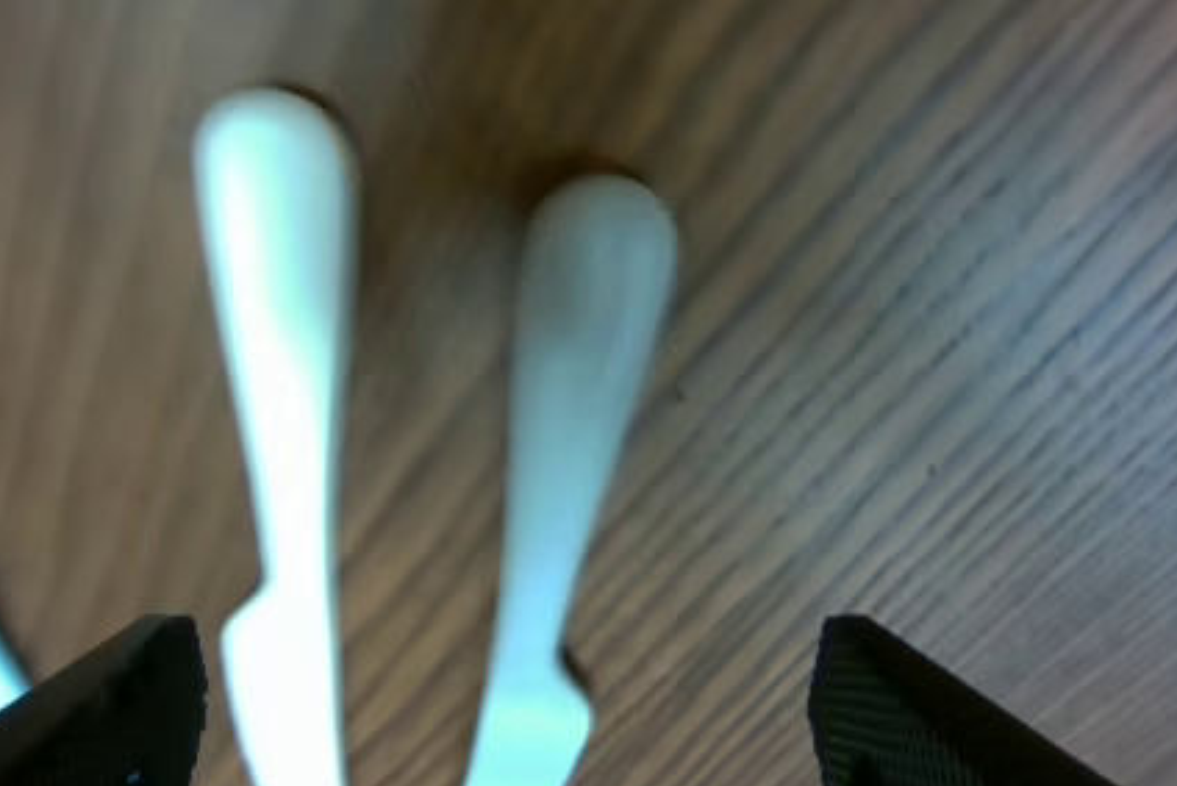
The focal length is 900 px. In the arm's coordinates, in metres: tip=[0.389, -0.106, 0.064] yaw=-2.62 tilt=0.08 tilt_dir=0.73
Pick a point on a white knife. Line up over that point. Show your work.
White knife: at (600, 240)
Going straight down, the gripper lands at: (524, 384)
Gap right in the image ≈ 0.011 m
Gap up in the image ≈ 0.026 m
Image right, in the arm's axes = (cos(yaw), sin(yaw)) = (cos(-2.62), sin(-2.62)) = (-0.867, -0.498)
Image up, in the arm's axes = (-sin(yaw), cos(yaw)) = (0.498, -0.867)
Move = gap right × image right + gap up × image up = 0.011 × (-0.867, -0.498) + 0.026 × (0.498, -0.867) = (0.003, -0.028) m
New position = tip + move = (0.389, -0.106) + (0.003, -0.028) = (0.392, -0.134) m
Distance to move = √(0.003² + (-0.028)²) = 0.028 m
Lined up before moving (within 0.02 m)? 0.028 ≥ 0.02, so no
